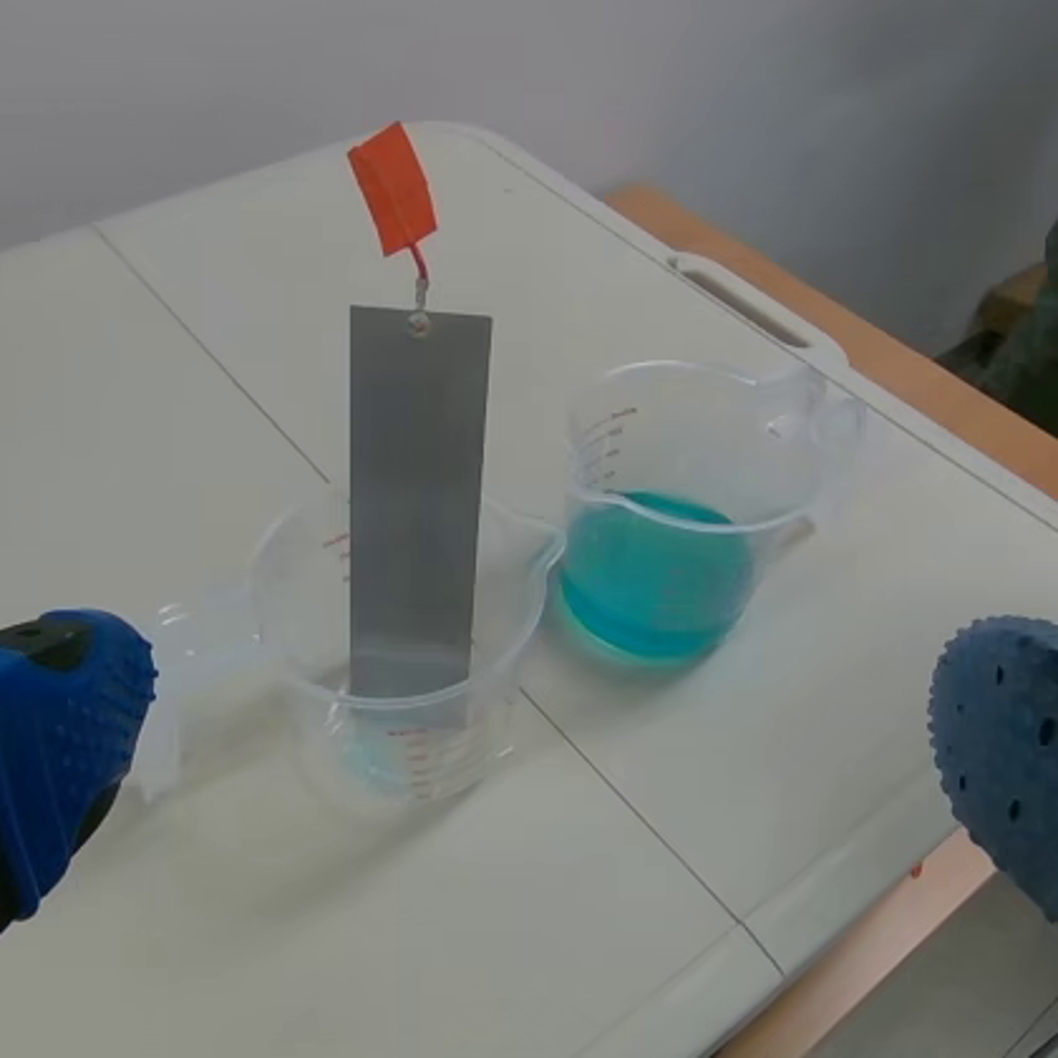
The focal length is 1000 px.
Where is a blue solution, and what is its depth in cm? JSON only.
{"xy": [658, 590], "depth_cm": 37.0}
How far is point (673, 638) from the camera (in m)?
0.389
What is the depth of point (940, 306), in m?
1.573
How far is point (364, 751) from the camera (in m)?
0.358
